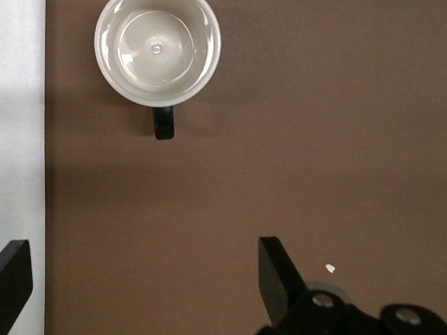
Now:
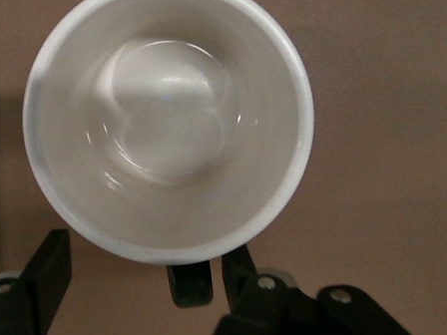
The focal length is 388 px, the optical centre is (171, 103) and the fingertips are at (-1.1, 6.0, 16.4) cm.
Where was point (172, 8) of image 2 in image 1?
out of view
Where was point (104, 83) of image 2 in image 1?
[121, 33]
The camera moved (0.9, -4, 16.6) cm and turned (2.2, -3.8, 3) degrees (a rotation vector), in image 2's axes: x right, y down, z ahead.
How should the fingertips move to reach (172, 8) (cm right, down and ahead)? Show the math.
Same point in image 1: out of view, so can't triangulate
Depth ≈ 16.0 cm
Right of the camera = (x − centre x) × depth / focal length = (172 − 171) × 16.0 / 388 = 0.0 cm
Down from the camera = (y − centre y) × depth / focal length = (8 − 103) × 16.0 / 388 = -3.9 cm
From the fingertips = (right, down, depth) − fingertips = (0.0, -3.9, 16.0) − (-1.1, 6.0, 16.4) = (1.1, -9.9, -0.4) cm
If I closed now, would that point be between the fingertips? no
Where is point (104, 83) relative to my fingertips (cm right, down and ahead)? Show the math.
Same point in image 1: (121, 33)
Lens distortion: small
With the camera's turn undone = (121, 33) rotated by (-2.2, 3.8, -3) degrees = (144, 51)
Parallax in x = 144 − 104 = 40 px
Pixels from centre = 144 − 171 = -27 px
Depth = (focal length × move right − pixels from centre × move ahead) / parallax = (388 × 0.9 − (-27) × 16.6) / 40 = (349.2 − (-448.2)) / 40 = 797.4 / 40 = 19.9 cm
Right of the camera = (x − centre x) × depth / focal length = (104 − 171) × 19.9 / 388 = -3.4 cm
Down from the camera = (y − centre y) × depth / focal length = (83 − 103) × 19.9 / 388 = -1.0 cm
From the fingertips = (right, down, depth) − fingertips = (-3.4, -1.0, 19.9) − (-1.1, 6.0, 16.4) = (-2.3, -7.0, 3.5) cm
If I closed now, would that point be between the fingertips? no
